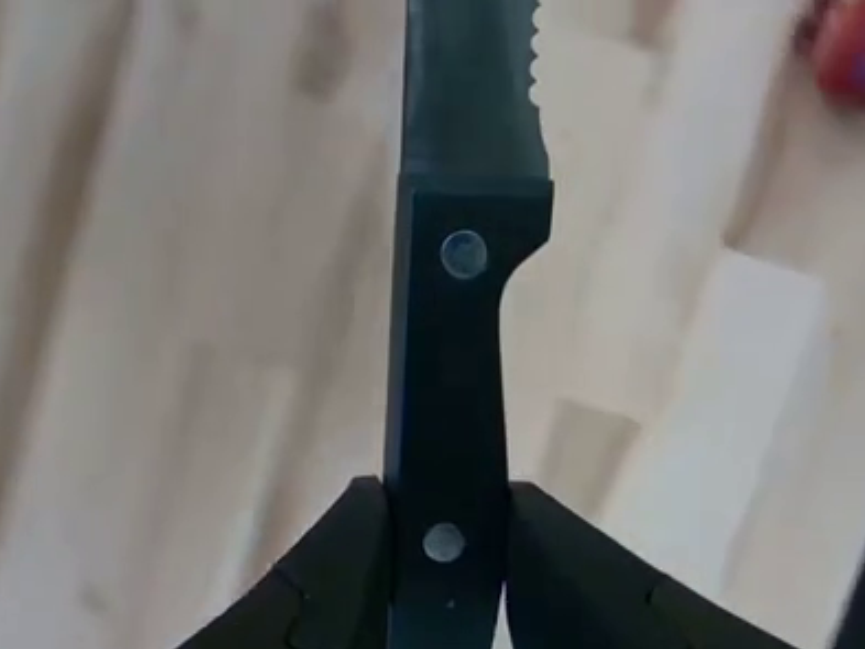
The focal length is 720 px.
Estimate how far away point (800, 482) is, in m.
0.269
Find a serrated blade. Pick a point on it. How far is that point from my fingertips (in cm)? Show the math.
Where the fingertips would meet: at (442, 526), depth ≈ 11.0 cm
Serrated blade: at (472, 133), depth ≈ 8.9 cm
Forward = object depth − fingertip depth = 8.9 − 11.0 = -2.1 cm
Right of the fingertips ≈ 0.2 cm
Down from the fingertips ≈ -5.3 cm
Total distance = √(forward² + right² + down²) = √((-2.1)² + 0.2² + (-5.3)²) = 5.7 cm
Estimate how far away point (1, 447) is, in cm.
25.7
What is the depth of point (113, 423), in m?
0.257
